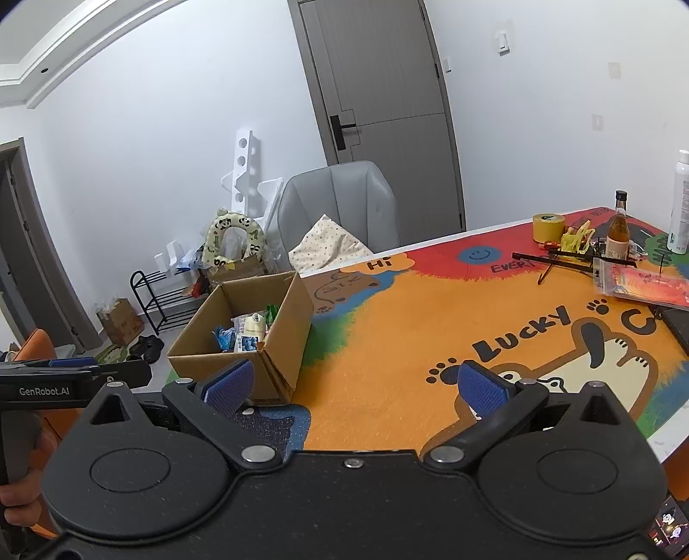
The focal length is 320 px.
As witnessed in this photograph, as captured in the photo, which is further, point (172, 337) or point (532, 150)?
point (172, 337)

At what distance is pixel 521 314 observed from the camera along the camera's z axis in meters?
0.443

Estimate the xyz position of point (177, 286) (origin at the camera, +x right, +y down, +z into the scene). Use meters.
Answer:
(-1.338, 0.012, 2.186)

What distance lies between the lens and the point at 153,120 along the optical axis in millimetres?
1658

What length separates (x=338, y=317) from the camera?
0.556 metres

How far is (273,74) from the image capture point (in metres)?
1.655

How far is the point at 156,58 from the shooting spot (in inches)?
57.46

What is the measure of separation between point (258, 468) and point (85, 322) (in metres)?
3.099

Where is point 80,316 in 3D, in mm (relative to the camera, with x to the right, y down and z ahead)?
(-2377, 276, 2035)

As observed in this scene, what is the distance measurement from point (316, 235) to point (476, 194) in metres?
1.182

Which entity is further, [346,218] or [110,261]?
[110,261]

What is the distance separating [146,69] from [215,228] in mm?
1325

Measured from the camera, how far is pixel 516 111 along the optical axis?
113.4 centimetres

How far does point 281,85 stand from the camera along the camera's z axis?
5.564ft

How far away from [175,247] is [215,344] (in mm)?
1881

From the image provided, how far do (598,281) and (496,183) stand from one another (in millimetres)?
1308

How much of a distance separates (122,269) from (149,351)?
77.1 centimetres

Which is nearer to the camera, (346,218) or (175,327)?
(346,218)

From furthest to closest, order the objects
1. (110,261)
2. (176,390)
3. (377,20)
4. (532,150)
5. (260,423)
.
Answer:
(110,261) → (377,20) → (532,150) → (260,423) → (176,390)

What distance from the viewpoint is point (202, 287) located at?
2056 mm

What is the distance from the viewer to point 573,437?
0.053m

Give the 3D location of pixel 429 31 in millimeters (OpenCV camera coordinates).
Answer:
(498, -1663, 1583)

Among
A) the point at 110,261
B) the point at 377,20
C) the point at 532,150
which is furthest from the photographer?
the point at 110,261
